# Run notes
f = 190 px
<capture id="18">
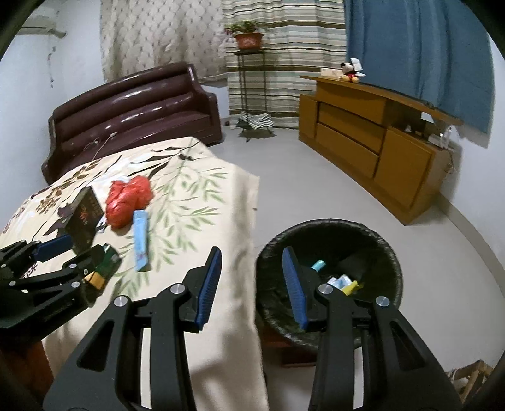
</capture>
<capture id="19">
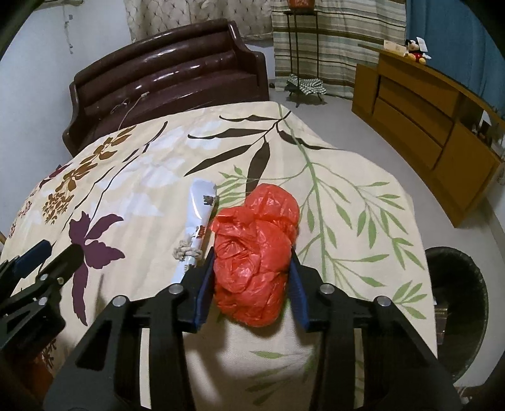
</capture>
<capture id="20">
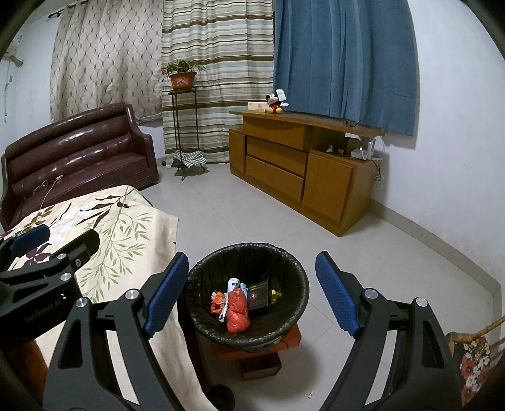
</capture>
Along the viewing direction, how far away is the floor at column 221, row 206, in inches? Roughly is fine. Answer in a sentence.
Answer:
I'd say 60 inches.
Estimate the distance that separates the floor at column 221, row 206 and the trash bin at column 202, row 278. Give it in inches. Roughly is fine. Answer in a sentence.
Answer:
It's about 45 inches.
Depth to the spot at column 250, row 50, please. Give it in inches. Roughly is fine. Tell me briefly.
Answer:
Close to 66 inches.
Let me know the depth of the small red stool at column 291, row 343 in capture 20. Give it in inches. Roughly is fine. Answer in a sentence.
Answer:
It's roughly 17 inches from the lens.
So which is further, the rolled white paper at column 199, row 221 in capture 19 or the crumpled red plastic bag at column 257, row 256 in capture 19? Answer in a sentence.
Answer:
It would be the rolled white paper.
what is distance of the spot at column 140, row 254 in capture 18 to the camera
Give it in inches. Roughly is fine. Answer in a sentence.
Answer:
It's about 7 inches away.
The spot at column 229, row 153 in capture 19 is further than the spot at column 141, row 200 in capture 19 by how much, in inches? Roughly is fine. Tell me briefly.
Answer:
Approximately 2 inches.
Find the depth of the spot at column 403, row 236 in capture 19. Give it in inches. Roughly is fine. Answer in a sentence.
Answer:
I'd say 5 inches.
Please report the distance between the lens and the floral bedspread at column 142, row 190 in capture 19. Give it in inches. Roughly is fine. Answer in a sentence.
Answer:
I'd estimate 8 inches.
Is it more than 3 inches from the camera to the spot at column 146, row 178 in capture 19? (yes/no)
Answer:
Yes
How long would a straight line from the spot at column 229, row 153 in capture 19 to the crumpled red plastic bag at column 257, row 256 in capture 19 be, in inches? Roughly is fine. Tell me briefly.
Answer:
roughly 6 inches
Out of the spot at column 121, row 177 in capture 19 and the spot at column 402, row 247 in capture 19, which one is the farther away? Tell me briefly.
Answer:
Looks like the spot at column 121, row 177 in capture 19.
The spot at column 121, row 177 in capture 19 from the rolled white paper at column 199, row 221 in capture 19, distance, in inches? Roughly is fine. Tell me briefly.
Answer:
roughly 7 inches
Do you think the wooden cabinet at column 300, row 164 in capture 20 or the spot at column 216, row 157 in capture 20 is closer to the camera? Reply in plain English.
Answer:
Looks like the wooden cabinet at column 300, row 164 in capture 20.
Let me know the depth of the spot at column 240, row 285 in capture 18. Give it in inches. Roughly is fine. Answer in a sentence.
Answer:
It's 7 inches away.
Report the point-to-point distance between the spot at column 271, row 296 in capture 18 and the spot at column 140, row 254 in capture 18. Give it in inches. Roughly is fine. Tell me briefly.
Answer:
Straight line: 8 inches.
